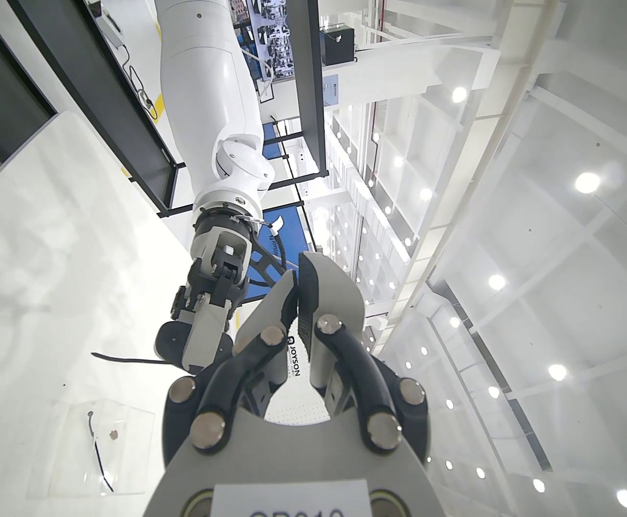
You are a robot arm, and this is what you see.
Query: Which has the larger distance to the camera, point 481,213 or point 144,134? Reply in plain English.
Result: It would be point 481,213.
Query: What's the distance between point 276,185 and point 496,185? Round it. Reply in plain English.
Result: Roughly 2.8 meters.
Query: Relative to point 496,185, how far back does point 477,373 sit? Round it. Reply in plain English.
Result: It's 0.5 meters deeper.
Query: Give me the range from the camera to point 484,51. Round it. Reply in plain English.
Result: Close to 2.0 meters.
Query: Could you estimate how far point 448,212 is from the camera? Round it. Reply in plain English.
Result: 3.0 meters, roughly.
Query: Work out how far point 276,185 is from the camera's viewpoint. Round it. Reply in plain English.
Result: About 0.8 meters.
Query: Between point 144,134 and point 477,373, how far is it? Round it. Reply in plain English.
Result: approx 4.2 meters
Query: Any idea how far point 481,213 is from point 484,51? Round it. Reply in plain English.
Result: Around 1.6 meters.
